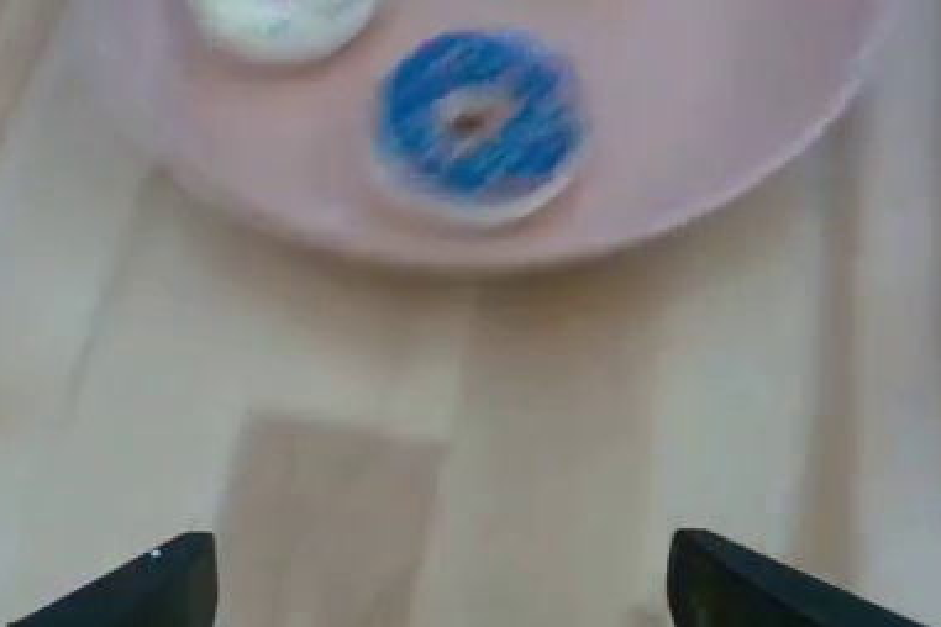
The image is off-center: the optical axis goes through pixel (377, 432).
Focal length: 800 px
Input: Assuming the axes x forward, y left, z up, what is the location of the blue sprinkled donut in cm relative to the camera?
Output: (17.8, -2.3, 7.3)
